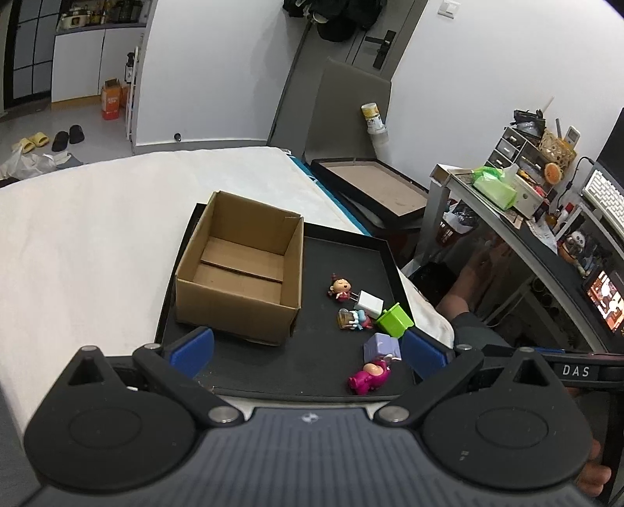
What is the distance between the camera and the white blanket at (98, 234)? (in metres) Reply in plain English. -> The camera is 0.435 m from the white blanket at (98, 234).
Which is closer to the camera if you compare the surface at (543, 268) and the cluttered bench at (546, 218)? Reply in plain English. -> The surface at (543, 268) sits closer.
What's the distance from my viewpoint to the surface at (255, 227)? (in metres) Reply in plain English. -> 0.497 m or so.
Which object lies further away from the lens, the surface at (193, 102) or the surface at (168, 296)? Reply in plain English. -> That would be the surface at (193, 102).
